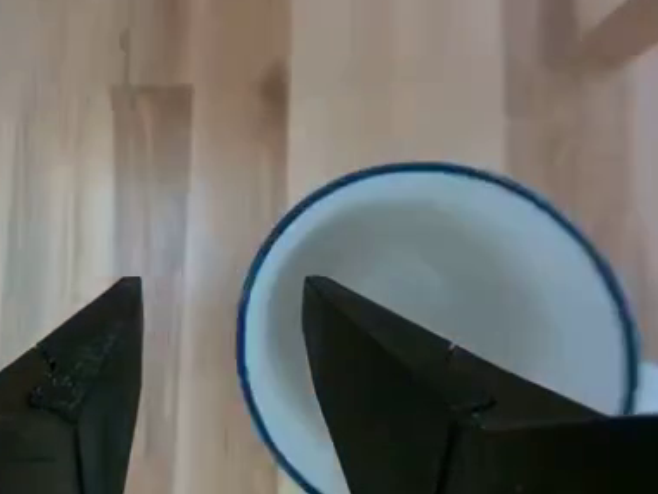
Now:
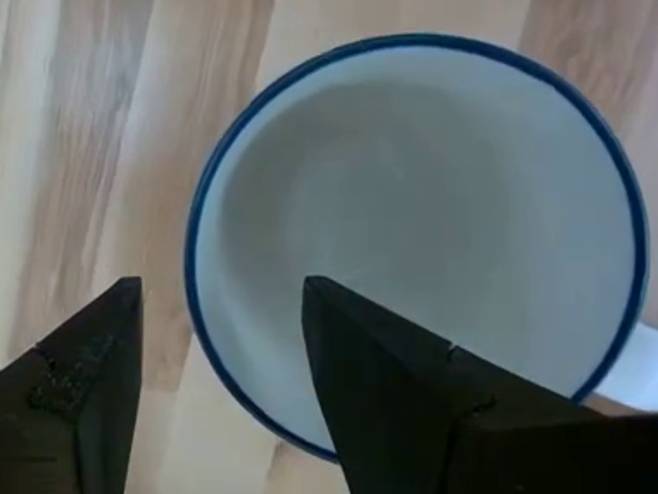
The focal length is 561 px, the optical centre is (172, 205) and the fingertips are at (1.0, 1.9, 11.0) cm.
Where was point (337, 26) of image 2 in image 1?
[345, 169]
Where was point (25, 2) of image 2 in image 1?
[87, 198]
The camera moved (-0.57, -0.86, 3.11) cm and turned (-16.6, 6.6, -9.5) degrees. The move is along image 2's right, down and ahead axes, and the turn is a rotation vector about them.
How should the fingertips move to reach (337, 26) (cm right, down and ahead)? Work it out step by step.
Match in image 1: (345, 169)
Lens distortion: small
Without the rotation = (345, 169) rotated by (16.6, -6.6, 9.5) degrees = (301, 28)
Parallax in x = 301 − 337 = -36 px
Pixels from centre = 301 − 172 = 129 px
Depth = (focal length × move right − pixels from centre × move ahead) ÷ parallax = (561 × (-0.57) − 129 × 3.11) ÷ (-36) = (-319.77 − 401.19) ÷ (-36) = -720.96 ÷ (-36) = 20.0 cm
Right of the camera = (x − centre x) × depth ÷ focal length = (337 − 172) × 20.0 ÷ 561 = 5.9 cm
Down from the camera = (y − centre y) × depth ÷ focal length = (26 − 205) × 20.0 ÷ 561 = -6.4 cm
From the fingertips = (right, down, depth) − fingertips = (5.9, -6.4, 20.0) − (1.0, 1.9, 11.0) = (4.9, -8.3, 9.0) cm
If I closed now, would that point be between the fingertips? no
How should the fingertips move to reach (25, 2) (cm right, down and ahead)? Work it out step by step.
Match in image 1: (87, 198)
Lens distortion: small
Without the rotation = (87, 198) rotated by (16.6, -6.6, 9.5) degrees = (30, 7)
Parallax in x = 30 − 25 = 5 px, too small to triangulate
Depth ≈ 21.1 cm
Right of the camera = (x − centre x) × depth ÷ focal length = (25 − 172) × 21.1 ÷ 561 = -5.5 cm
Down from the camera = (y − centre y) × depth ÷ focal length = (2 − 205) × 21.1 ÷ 561 = -7.6 cm
From the fingertips = (right, down, depth) − fingertips = (-5.5, -7.6, 21.1) − (1.0, 1.9, 11.0) = (-6.5, -9.5, 10.1) cm
If I closed now, would that point be between the fingertips? no
